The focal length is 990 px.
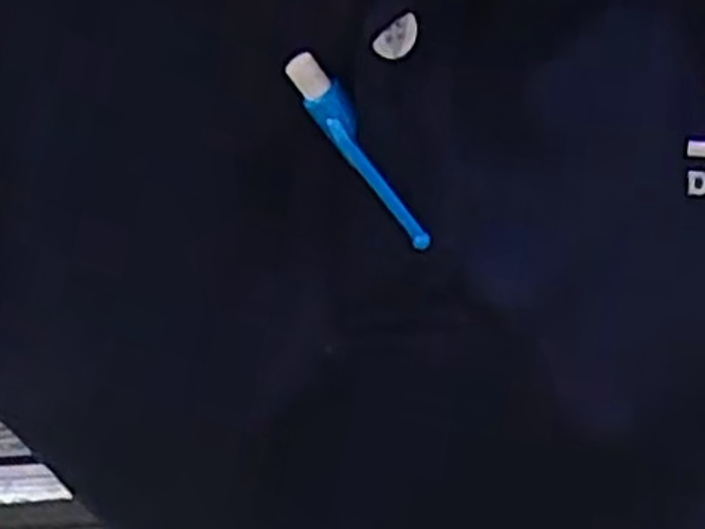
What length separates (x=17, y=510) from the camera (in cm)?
149.6

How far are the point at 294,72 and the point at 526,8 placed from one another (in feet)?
0.179

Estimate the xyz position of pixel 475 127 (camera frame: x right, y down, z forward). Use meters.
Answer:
(0.028, -0.032, 0.228)

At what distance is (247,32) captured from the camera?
8.71 inches

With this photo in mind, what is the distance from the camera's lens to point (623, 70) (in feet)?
0.750

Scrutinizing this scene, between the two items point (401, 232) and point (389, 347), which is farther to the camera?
point (389, 347)

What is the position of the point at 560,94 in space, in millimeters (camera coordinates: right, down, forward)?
(48, -39, 229)

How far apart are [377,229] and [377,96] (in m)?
0.032

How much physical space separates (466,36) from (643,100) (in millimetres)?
45

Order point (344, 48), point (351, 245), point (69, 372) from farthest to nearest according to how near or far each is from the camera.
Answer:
point (69, 372) → point (351, 245) → point (344, 48)

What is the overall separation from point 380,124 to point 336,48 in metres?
0.019

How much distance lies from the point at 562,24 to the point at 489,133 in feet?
0.097

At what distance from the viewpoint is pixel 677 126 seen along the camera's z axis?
0.234m

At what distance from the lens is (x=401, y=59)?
0.221 m

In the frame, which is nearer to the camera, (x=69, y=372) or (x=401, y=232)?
(x=401, y=232)

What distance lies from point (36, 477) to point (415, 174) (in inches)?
57.87

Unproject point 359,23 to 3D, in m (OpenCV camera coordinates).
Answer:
(0.001, -0.053, 0.216)

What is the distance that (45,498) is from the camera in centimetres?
152.4

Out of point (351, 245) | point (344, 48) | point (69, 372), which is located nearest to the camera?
point (344, 48)

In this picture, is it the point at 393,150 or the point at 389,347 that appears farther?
the point at 389,347

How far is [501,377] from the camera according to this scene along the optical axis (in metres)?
0.256

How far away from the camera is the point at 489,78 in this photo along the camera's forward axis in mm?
226

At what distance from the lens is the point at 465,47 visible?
0.223 meters
